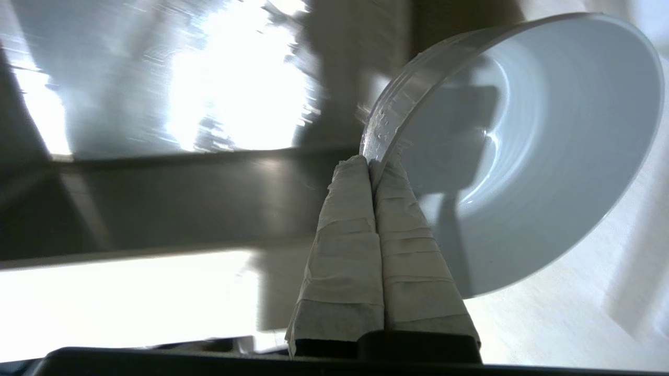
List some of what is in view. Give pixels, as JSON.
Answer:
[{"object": "pale bluish-white bowl", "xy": [527, 156]}, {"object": "white counter", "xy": [554, 324]}]

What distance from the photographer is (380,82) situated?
0.440 meters
